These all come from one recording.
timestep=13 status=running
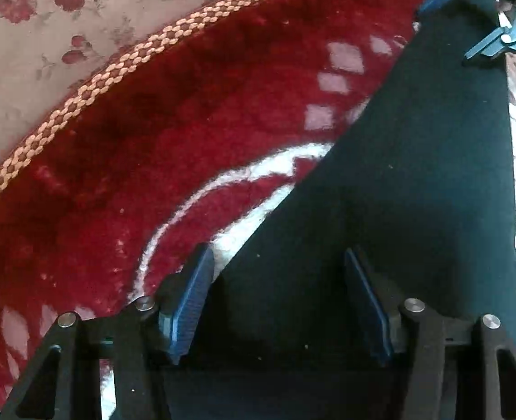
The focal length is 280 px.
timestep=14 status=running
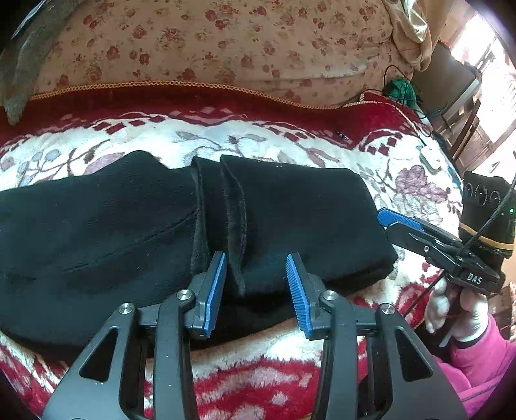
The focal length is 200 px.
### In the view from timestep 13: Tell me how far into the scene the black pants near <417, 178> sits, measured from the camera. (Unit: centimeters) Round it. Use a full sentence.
The camera depth at the black pants near <417, 178> is 13 centimeters.

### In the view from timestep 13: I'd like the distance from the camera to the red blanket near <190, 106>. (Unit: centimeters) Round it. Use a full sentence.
The estimated depth of the red blanket near <190, 106> from the camera is 13 centimeters.

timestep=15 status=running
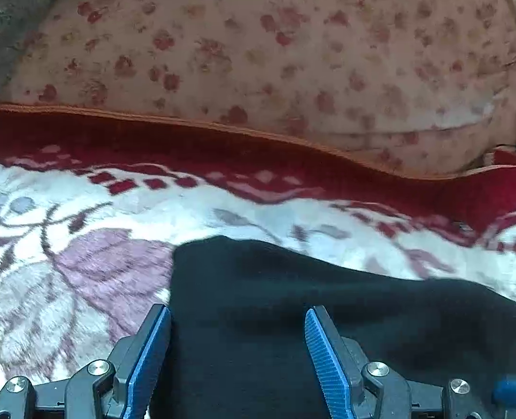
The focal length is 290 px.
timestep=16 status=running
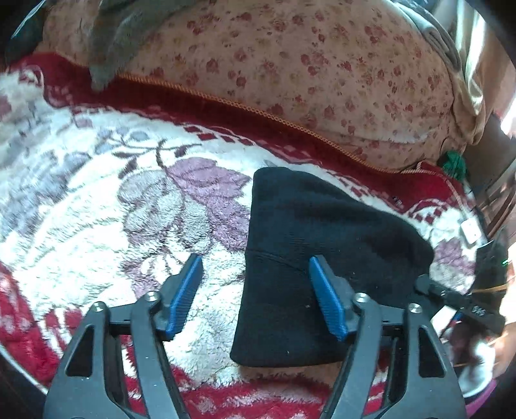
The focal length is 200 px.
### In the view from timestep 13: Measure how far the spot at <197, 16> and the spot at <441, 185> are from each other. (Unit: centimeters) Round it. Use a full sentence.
A string stretched from the spot at <197, 16> to the spot at <441, 185> would measure 16 centimeters.

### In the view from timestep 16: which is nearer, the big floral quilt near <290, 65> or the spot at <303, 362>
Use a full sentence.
Depth-wise, of the big floral quilt near <290, 65> and the spot at <303, 362>, the nearer is the spot at <303, 362>.

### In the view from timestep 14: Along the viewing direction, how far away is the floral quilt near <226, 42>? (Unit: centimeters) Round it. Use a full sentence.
Along the camera's viewing axis, the floral quilt near <226, 42> is 27 centimeters out.

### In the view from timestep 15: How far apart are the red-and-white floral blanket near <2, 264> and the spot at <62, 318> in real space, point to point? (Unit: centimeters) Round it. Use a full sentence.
In the real scene, the red-and-white floral blanket near <2, 264> and the spot at <62, 318> are separated by 8 centimeters, point to point.

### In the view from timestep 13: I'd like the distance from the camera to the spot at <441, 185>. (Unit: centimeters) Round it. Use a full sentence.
The camera is separated from the spot at <441, 185> by 13 centimeters.

